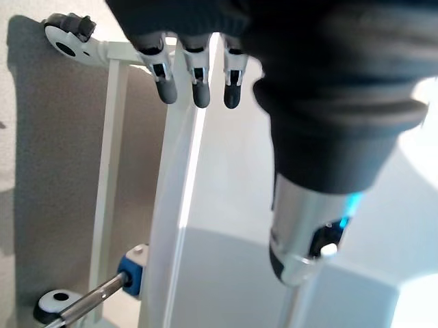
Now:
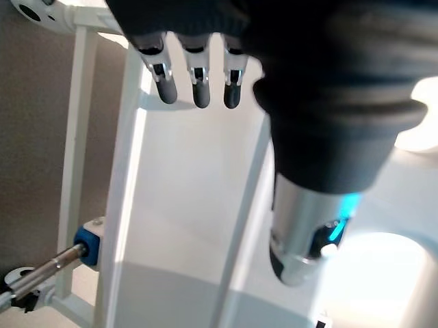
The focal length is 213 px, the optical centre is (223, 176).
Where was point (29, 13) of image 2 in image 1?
[64, 49]
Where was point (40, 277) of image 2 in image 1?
[88, 305]
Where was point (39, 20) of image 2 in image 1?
[74, 55]
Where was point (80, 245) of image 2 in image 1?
[123, 274]
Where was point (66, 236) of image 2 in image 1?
[98, 259]
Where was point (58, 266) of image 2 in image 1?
[103, 295]
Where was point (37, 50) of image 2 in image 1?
[71, 82]
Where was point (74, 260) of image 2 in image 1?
[117, 290]
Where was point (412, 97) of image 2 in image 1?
on the gripper
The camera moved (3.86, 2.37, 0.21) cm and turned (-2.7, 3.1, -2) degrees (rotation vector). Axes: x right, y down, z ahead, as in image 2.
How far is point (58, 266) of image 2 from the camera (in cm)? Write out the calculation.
Match in image 1: (103, 295)
Lens distortion: small
Without the rotation = (103, 295) rotated by (2.7, -3.1, 2) degrees = (87, 281)
Parallax in x = 87 - 58 = 29 px
Pixels from centre = 87 - 223 = -136 px
Depth = (focal length * move right - pixels from centre * move ahead) / parallax = (213 * 3.86 - (-136) * 0.21) / 29 = (822.18 - (-28.56)) / 29 = 850.74 / 29 = 29.3 cm
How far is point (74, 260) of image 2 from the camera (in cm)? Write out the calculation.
Match in image 1: (117, 290)
Lens distortion: small
Without the rotation = (117, 290) rotated by (2.7, -3.1, 2) degrees = (101, 277)
Parallax in x = 101 - 74 = 27 px
Pixels from centre = 101 - 223 = -122 px
Depth = (focal length * move right - pixels from centre * move ahead) / parallax = (213 * 3.86 - (-122) * 0.21) / 27 = (822.18 - (-25.62)) / 27 = 847.8 / 27 = 31.4 cm
